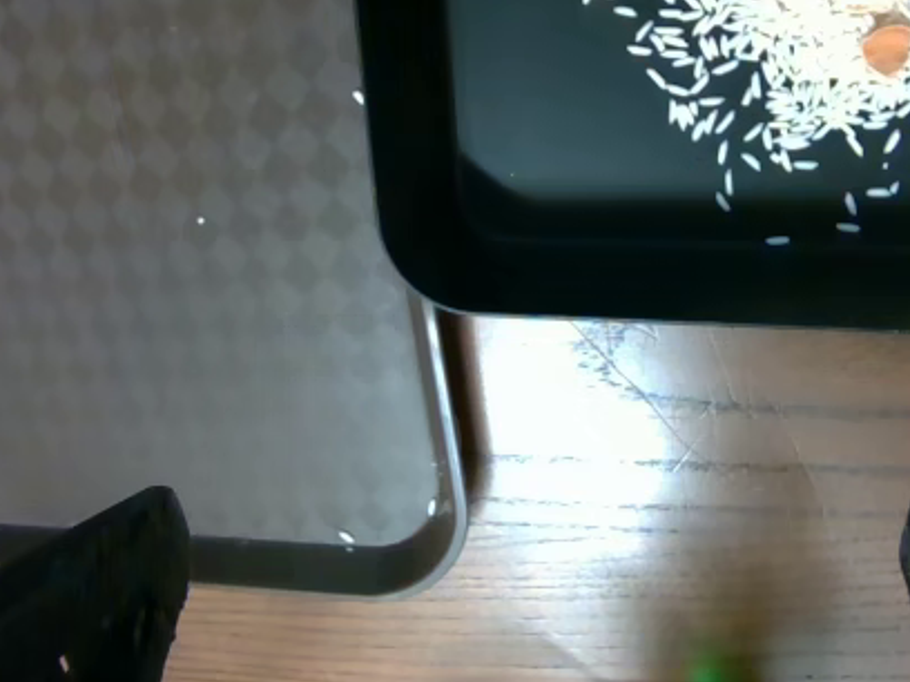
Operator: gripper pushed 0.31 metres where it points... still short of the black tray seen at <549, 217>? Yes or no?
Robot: no
